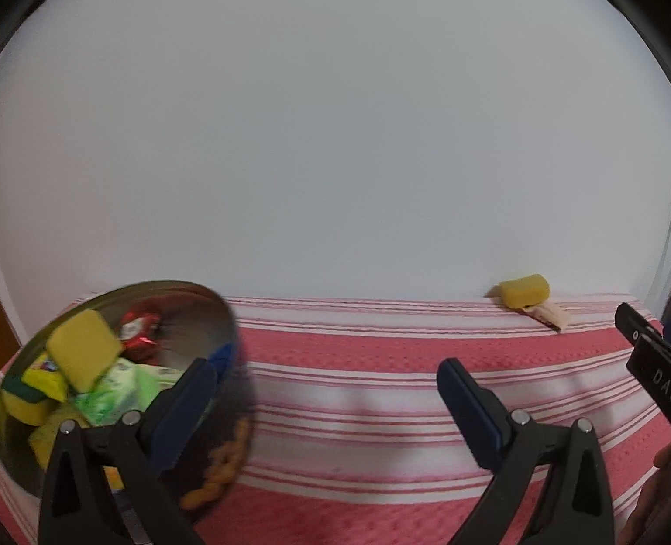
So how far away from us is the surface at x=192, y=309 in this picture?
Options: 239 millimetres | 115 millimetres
239 millimetres
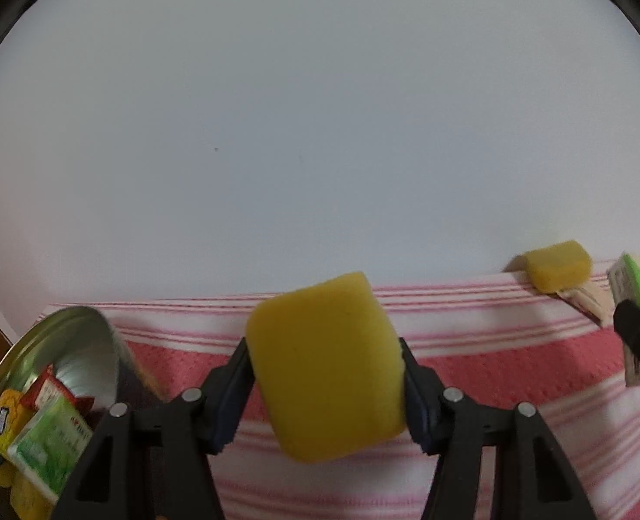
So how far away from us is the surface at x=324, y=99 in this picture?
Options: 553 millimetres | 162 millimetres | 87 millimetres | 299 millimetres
299 millimetres
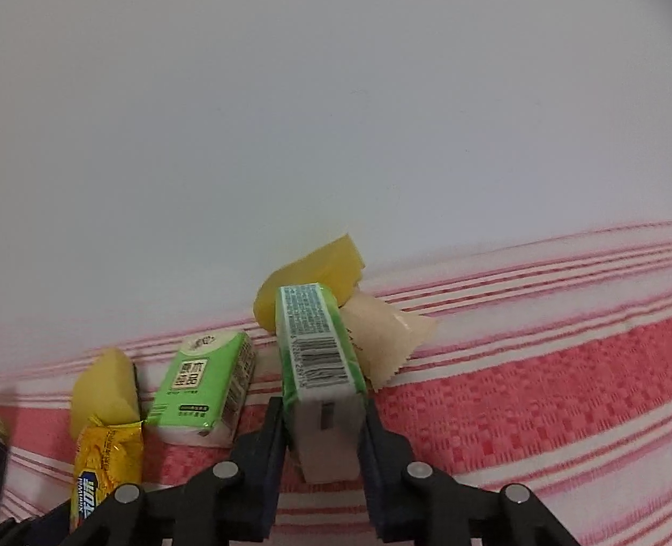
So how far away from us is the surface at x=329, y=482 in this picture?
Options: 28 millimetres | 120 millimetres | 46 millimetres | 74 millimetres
120 millimetres
